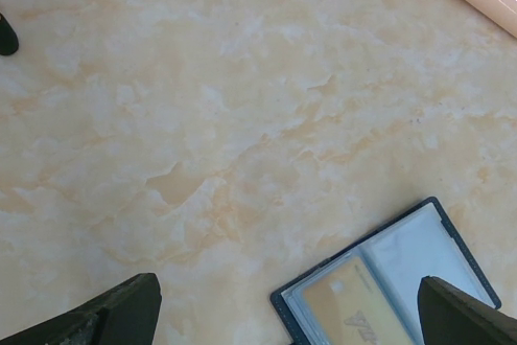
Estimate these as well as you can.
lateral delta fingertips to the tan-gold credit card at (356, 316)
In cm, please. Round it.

Right by 5 centimeters

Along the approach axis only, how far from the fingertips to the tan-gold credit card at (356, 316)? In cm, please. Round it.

9 centimeters

